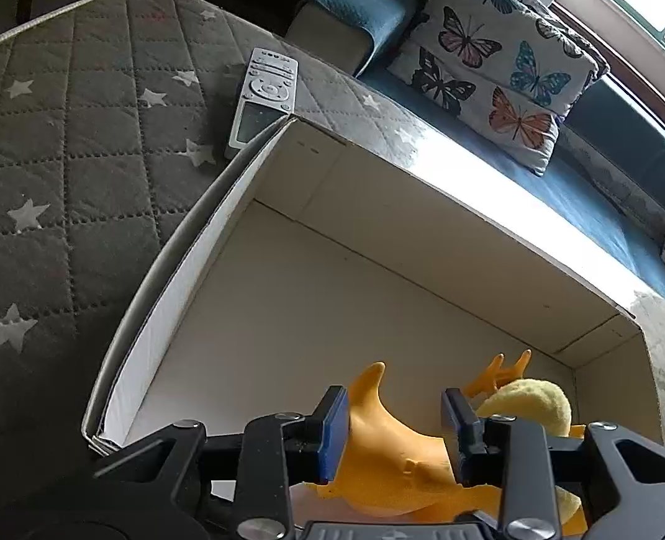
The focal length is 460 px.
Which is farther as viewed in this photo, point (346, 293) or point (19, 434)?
point (346, 293)

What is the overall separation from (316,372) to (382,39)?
1.127 m

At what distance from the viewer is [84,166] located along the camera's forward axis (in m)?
0.251

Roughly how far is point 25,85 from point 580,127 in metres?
1.802

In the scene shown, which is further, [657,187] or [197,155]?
[657,187]

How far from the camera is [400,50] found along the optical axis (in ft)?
4.415

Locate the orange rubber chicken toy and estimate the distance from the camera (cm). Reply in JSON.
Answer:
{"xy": [387, 446], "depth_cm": 15.1}

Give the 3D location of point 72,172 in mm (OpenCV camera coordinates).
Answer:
(-160, -59, 245)

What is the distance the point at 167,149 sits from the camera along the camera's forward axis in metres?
0.289

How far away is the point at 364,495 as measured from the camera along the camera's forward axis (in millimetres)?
151

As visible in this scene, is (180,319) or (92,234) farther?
(92,234)

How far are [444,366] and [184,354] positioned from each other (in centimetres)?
15.1

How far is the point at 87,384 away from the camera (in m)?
0.182

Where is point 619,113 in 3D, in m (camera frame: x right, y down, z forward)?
(1.102, -0.635, 1.477)

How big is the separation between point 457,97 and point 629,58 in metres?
1.371

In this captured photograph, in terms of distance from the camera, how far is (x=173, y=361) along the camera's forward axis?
0.199m

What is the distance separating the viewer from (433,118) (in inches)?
50.30

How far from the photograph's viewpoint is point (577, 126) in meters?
1.556

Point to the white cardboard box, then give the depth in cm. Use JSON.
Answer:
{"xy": [331, 247], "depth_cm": 28.2}
